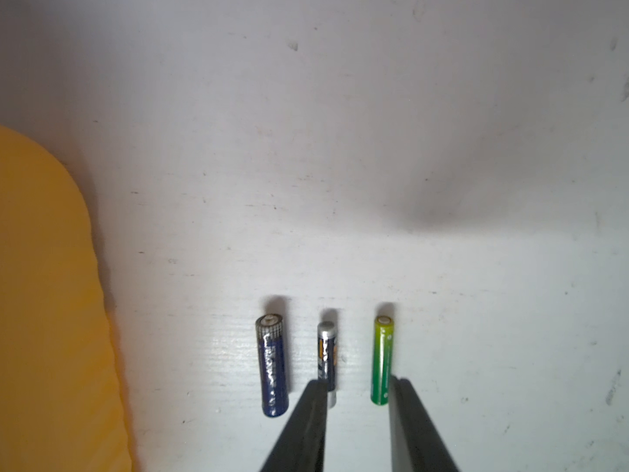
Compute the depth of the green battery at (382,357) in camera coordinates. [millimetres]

about 143 mm

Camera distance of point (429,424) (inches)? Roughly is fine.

about 3 in

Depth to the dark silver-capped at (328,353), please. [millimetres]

about 146 mm

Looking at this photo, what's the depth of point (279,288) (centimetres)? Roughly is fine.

about 15 cm

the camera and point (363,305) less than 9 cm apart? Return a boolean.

false

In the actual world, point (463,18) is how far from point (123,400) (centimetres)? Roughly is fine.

about 24 cm

